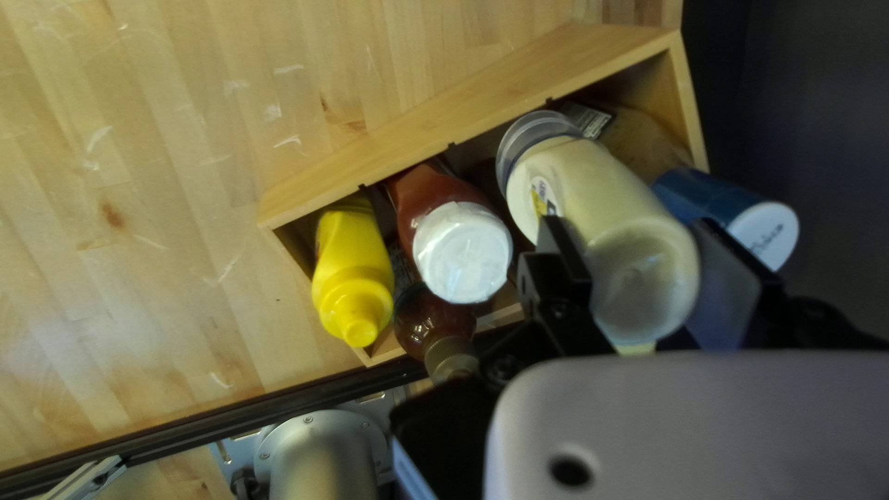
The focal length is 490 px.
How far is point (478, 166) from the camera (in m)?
0.356
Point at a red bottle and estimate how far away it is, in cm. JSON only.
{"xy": [435, 199], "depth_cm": 26.8}
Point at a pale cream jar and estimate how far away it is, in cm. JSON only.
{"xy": [606, 222], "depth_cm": 14.5}
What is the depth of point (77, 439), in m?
0.418
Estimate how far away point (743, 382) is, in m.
0.084
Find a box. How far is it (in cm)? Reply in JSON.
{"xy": [445, 125], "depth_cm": 31.0}
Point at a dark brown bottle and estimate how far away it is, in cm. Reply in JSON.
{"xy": [431, 320], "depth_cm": 30.5}
